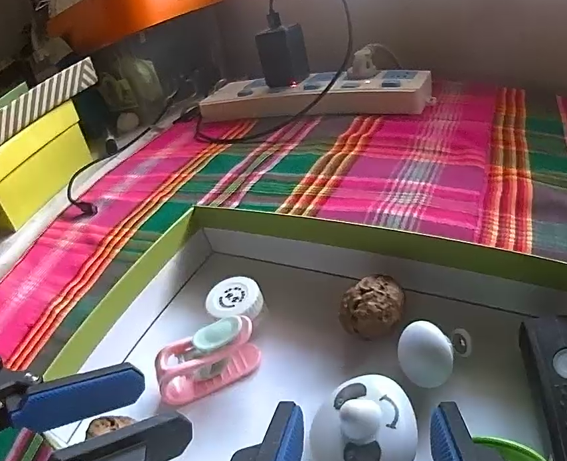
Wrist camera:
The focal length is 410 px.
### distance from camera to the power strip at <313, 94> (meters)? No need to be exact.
Somewhere near 0.40 m.

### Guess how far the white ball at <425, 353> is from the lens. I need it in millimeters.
Close to 135 mm.

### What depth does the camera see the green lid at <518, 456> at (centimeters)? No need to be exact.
I'd estimate 9 cm.

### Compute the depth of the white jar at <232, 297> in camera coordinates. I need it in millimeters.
The depth is 187 mm.

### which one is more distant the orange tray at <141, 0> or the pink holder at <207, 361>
The orange tray lies farther out.

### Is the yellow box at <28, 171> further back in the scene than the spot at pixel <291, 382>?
yes

